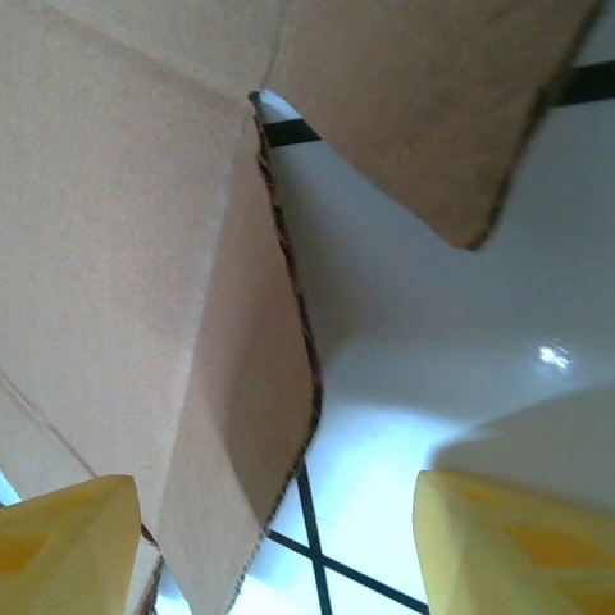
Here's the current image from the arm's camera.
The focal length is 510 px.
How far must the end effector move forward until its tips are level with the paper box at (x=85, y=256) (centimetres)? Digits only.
6.3
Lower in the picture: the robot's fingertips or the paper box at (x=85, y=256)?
the robot's fingertips
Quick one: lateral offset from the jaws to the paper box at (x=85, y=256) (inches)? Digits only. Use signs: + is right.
-2.0
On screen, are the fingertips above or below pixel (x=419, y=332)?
below
